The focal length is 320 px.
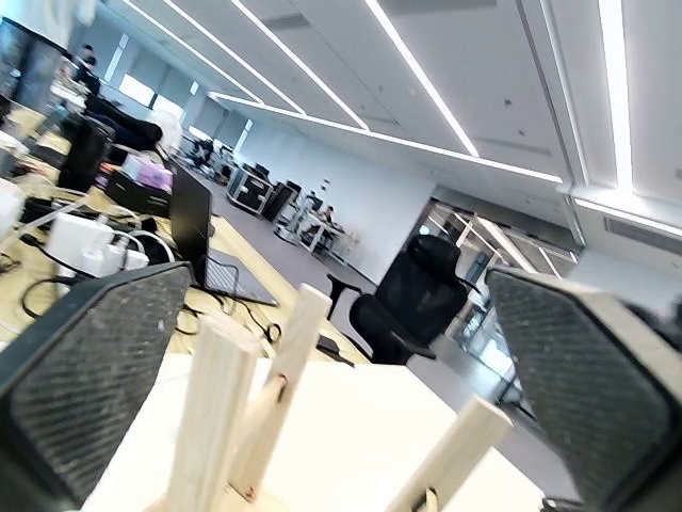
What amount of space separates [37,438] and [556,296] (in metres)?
0.091

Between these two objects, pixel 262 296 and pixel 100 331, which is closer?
pixel 100 331

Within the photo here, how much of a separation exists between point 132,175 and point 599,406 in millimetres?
1259

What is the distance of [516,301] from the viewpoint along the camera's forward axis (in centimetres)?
8.0

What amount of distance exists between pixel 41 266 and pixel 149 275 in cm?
66.1

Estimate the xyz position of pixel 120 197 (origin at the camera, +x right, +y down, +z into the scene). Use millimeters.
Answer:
(-698, -209, 1040)

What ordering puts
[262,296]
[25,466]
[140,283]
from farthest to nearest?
[262,296] → [140,283] → [25,466]

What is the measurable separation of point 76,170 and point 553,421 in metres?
1.169

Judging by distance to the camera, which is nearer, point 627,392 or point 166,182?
point 627,392

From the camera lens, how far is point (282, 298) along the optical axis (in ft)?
3.460

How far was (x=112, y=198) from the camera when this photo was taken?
1.043m

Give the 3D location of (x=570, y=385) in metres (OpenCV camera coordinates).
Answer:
(0.043, 0.023, 0.060)

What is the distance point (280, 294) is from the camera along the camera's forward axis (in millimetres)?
1077

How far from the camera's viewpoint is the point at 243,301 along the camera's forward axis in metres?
0.840

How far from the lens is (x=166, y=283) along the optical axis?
81 mm

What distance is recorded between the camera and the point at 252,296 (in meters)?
0.906

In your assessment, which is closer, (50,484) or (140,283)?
(50,484)

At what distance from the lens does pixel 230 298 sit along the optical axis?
81.8cm

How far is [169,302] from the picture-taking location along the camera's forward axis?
83 millimetres

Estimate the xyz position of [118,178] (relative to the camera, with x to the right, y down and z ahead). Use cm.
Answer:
(-70.4, -27.1, 103.8)

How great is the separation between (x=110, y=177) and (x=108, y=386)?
1.241m

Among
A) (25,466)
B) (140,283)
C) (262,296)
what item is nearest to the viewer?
(25,466)
